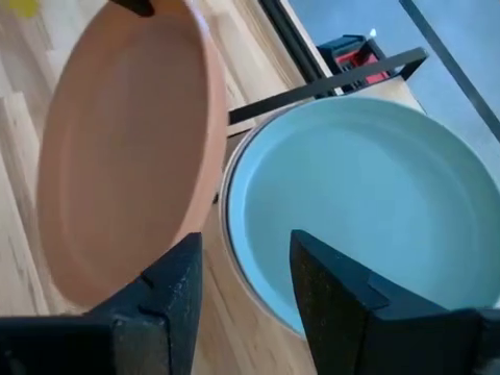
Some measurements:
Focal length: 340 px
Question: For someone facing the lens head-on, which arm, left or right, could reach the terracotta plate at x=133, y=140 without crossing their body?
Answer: right

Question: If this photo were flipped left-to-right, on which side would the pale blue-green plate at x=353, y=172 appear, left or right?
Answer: left

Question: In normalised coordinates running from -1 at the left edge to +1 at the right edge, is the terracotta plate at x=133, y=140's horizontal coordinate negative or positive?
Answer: negative

